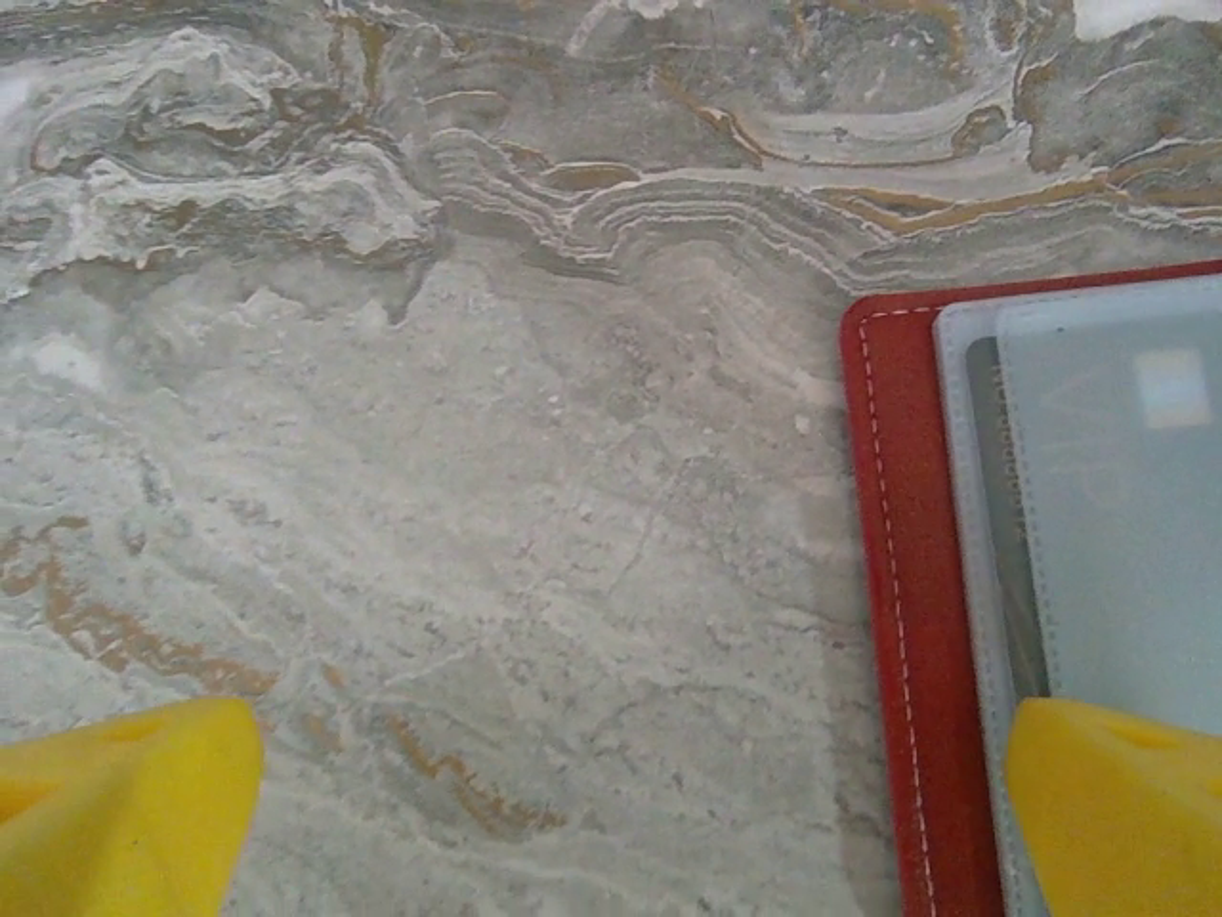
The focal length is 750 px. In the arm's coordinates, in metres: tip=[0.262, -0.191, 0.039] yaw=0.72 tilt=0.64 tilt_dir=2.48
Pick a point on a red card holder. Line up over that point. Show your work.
Red card holder: at (905, 505)
Where the gripper would land: (652, 712)
Offset right in the picture ≈ 0.039 m
Offset up in the picture ≈ 0.031 m
Picture right, in the arm's axes = (cos(yaw), sin(yaw)) = (cos(0.72), sin(0.72)) = (0.752, 0.659)
Picture up, in the arm's axes = (-sin(yaw), cos(yaw)) = (-0.659, 0.752)
Move = offset right × picture right + offset up × picture up = 0.039 × (0.752, 0.659) + 0.031 × (-0.659, 0.752) = (0.009, 0.049) m
Target = tip + move = (0.262, -0.191) + (0.009, 0.049) = (0.271, -0.142) m
Length of the move = √(0.009² + 0.049²) = 0.050 m
Already lined up (within 0.02 m)? 0.050 ≥ 0.02, so no
